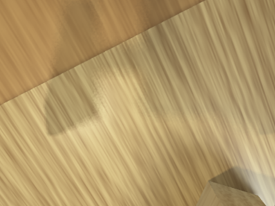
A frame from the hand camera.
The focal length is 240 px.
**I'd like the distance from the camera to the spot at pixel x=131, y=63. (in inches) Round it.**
5

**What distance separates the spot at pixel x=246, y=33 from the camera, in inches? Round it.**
4

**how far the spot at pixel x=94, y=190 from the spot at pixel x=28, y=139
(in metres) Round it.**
0.05

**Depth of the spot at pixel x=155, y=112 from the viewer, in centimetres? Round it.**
12

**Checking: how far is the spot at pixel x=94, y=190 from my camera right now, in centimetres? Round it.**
13

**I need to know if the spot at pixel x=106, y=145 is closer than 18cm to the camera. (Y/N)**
Y

